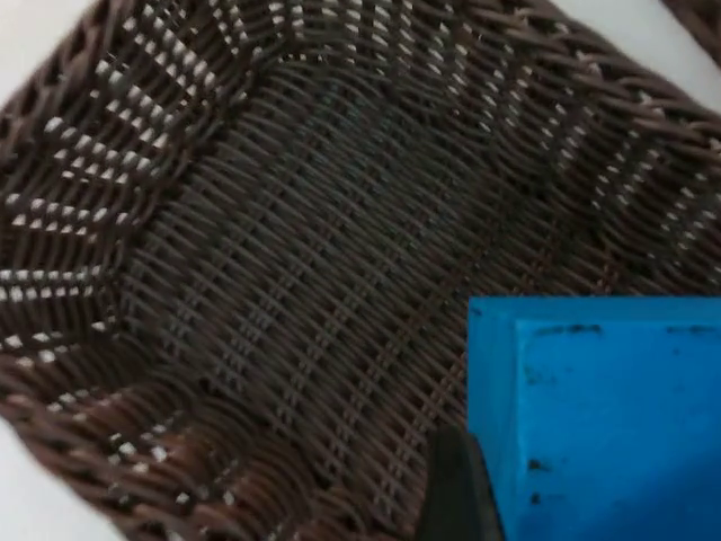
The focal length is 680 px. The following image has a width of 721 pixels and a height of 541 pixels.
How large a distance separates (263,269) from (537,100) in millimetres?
109

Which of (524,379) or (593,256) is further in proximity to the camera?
(593,256)

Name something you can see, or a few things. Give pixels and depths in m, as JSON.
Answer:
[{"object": "blue cube", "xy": [607, 417], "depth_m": 0.079}]

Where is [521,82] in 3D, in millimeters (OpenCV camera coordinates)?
(52, -66, 220)

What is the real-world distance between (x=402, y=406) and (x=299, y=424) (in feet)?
0.12

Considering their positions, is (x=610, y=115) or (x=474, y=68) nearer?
(x=610, y=115)

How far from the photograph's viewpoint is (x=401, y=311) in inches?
9.53

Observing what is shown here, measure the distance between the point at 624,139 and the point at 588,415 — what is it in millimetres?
152

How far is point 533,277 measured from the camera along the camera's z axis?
9.51 inches

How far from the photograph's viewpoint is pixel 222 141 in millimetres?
256

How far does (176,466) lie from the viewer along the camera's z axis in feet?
0.65

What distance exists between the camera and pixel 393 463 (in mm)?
232

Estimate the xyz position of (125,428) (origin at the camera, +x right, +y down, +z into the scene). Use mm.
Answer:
(-68, 40, 201)

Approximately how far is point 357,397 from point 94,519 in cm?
10.4

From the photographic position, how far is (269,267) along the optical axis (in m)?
0.25

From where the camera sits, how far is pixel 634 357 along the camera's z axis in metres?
0.08

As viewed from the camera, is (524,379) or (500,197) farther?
(500,197)

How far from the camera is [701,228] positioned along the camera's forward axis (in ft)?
0.70
